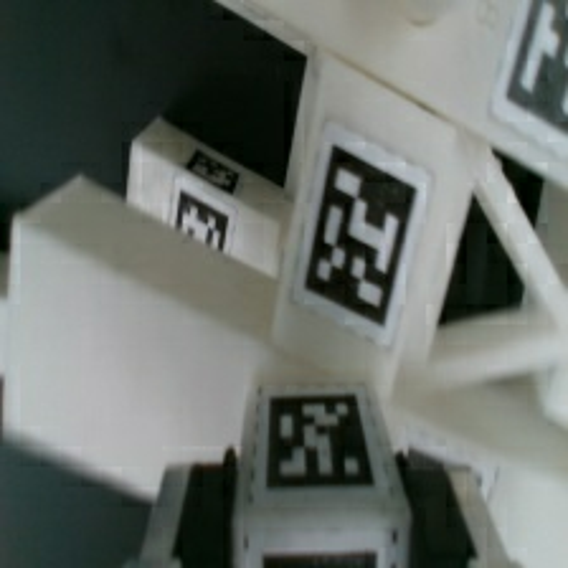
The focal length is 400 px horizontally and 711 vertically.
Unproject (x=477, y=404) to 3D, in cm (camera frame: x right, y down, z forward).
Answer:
(5.2, 1.9, 11.1)

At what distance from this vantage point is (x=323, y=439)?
7.5 cm

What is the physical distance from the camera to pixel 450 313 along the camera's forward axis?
0.644 feet

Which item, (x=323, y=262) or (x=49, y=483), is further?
(x=49, y=483)

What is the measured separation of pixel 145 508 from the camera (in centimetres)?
21.8

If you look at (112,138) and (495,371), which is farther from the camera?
(112,138)

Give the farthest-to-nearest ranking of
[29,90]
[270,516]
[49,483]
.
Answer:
1. [49,483]
2. [29,90]
3. [270,516]

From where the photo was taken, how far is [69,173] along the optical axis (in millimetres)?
188

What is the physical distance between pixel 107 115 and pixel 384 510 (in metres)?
0.17

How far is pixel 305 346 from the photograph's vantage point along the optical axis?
0.10 m

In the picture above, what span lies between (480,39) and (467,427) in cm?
5.5

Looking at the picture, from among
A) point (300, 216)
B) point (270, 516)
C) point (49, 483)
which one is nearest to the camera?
point (270, 516)

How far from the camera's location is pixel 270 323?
0.10 m

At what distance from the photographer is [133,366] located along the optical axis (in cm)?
9.9

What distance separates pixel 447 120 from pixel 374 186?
18mm

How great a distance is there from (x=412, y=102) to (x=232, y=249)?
0.09 metres

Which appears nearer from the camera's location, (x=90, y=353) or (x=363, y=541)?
(x=363, y=541)

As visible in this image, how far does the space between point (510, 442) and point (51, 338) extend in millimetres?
118

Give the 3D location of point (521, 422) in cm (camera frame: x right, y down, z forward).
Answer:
(6.5, 2.2, 11.2)

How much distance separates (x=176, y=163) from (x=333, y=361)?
0.309 ft

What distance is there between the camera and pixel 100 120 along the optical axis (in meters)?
0.18

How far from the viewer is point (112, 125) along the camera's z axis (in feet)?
0.60

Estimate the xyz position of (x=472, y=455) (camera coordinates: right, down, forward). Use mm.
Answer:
(47, 25, 103)
